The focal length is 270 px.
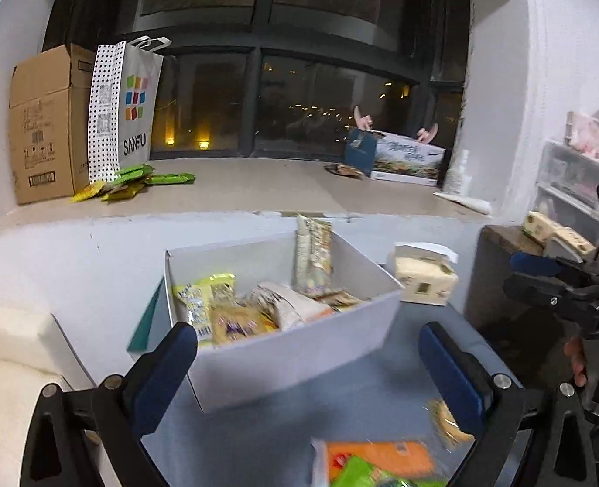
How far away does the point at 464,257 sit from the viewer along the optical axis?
703mm

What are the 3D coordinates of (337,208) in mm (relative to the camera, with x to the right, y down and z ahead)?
(81, -75, 563)

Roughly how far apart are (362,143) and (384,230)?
1.443ft

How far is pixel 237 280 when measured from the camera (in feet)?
1.449

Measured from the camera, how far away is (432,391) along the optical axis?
0.313 meters

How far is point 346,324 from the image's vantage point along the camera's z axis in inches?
11.70

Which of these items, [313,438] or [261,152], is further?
[261,152]

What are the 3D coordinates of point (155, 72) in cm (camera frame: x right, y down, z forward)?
(-49.3, -57.5, 67.4)

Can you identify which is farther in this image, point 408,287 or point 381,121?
point 381,121

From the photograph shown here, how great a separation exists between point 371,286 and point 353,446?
23.5 centimetres

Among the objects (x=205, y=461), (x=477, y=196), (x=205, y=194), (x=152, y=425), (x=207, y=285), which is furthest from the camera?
(x=477, y=196)

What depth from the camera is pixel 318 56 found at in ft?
2.667

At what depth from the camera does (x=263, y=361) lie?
25.8cm

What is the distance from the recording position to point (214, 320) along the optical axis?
33.6 cm

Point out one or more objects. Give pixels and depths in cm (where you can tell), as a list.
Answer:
- orange pack [380,458]: 20.8 cm
- tissue pack [423,278]: 46.5 cm
- window ledge [270,193]
- brown carton [48,128]
- white cardboard box [296,358]: 28.5 cm

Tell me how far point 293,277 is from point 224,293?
0.144 meters

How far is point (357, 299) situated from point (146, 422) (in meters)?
0.359

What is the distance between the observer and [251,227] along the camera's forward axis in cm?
50.1
